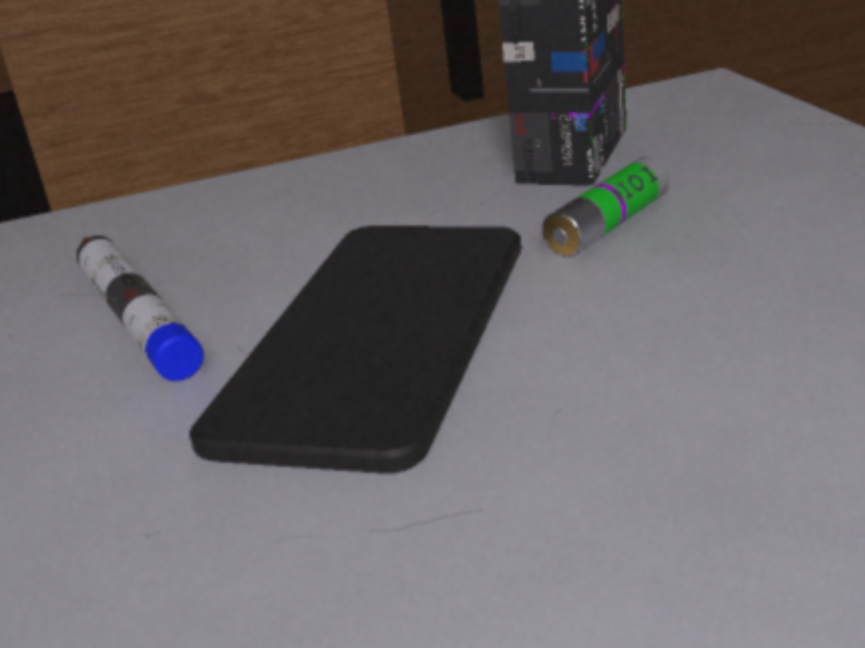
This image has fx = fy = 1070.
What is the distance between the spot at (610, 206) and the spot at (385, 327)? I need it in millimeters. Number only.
108
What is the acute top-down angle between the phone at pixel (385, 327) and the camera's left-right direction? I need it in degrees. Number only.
74
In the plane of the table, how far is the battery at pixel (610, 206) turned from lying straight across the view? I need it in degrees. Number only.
49
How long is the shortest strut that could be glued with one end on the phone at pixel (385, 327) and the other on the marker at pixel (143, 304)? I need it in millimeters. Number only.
16
